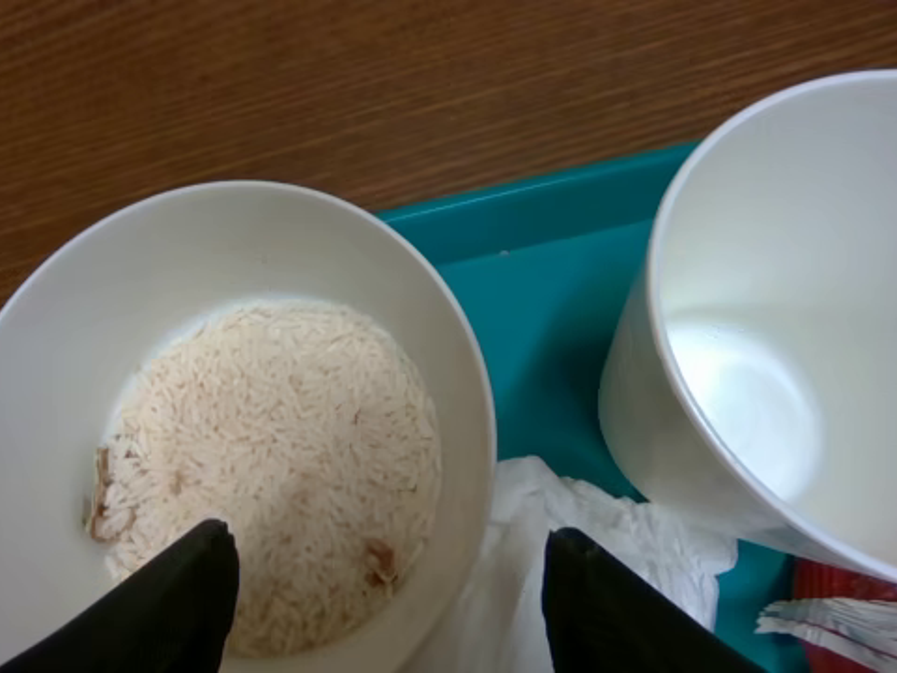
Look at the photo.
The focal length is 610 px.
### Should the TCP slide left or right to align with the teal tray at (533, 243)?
Right.

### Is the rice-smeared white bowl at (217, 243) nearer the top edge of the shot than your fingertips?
Yes.

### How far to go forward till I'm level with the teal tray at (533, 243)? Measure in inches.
Roughly 4.2 inches.

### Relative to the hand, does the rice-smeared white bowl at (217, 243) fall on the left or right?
Left.

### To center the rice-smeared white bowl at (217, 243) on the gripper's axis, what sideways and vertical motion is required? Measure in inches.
Left 1.7 inches, up 1.0 inches.

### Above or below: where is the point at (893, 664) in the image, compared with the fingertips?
Below.

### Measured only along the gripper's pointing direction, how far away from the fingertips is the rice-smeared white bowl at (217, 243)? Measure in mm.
Roughly 77 millimeters.

